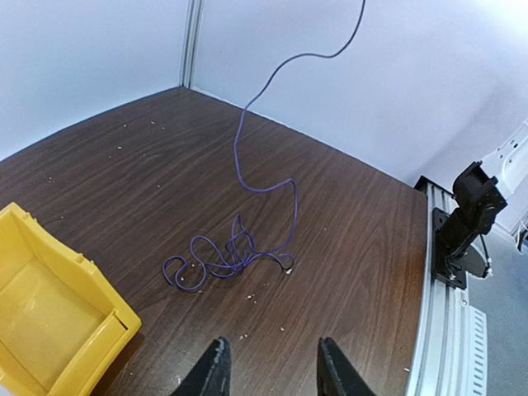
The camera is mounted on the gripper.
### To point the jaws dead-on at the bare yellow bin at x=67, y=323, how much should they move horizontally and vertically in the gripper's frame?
left: 0.20 m, down: 0.10 m

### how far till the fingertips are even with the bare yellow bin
0.07 m

